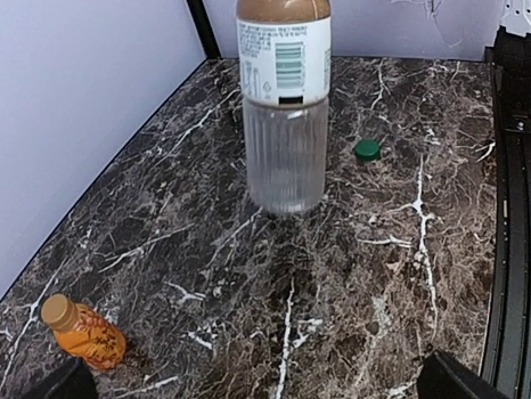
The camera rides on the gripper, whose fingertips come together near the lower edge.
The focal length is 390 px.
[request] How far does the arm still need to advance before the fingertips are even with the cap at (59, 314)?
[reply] 21.5 centimeters
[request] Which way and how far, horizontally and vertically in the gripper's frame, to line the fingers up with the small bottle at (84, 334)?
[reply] left 18.9 centimeters / down 23.8 centimeters
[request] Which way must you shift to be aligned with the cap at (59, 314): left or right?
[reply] left
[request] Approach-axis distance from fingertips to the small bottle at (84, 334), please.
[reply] 22.0 centimeters
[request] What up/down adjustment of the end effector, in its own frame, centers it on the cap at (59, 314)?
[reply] down 20.4 centimeters
